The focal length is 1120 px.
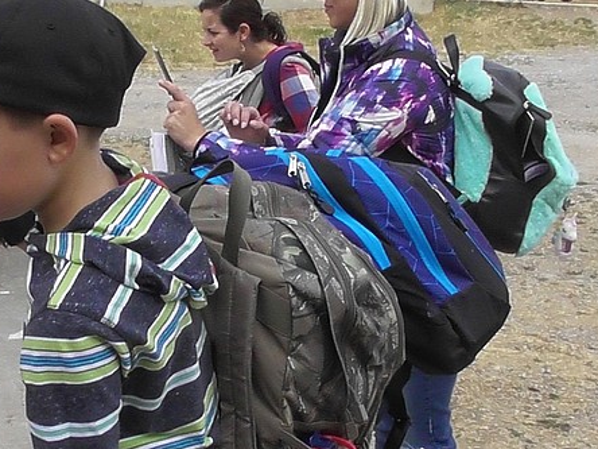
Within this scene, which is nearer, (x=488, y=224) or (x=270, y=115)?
(x=488, y=224)

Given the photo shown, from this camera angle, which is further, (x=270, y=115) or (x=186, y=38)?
(x=186, y=38)

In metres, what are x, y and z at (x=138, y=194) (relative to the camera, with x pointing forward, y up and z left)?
(1.59, 0.04, 0.23)

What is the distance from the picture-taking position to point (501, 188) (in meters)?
2.92

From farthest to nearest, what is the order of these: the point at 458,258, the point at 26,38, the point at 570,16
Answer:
1. the point at 570,16
2. the point at 458,258
3. the point at 26,38

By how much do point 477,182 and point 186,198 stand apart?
118 centimetres

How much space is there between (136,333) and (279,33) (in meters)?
2.70

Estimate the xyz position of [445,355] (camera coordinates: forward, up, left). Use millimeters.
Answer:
(2416, -277, -306)

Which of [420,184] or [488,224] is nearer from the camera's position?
[420,184]

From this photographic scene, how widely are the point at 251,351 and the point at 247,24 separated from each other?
2.41 m

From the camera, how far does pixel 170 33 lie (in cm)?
1739

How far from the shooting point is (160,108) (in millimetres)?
11890

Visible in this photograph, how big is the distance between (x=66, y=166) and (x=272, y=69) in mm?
2075

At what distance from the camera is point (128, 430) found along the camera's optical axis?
5.29 ft

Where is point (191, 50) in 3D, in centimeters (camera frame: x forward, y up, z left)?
(1627, 253, 157)

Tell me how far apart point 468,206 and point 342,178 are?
74cm

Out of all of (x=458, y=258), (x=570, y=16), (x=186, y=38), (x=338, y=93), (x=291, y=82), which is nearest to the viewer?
(x=458, y=258)

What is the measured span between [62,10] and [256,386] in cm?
65

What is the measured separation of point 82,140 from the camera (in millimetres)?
1586

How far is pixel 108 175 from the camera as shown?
1.65 metres

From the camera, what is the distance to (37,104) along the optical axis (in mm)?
1490

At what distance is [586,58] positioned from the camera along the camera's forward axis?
55.4 ft

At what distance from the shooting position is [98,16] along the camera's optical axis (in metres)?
1.58
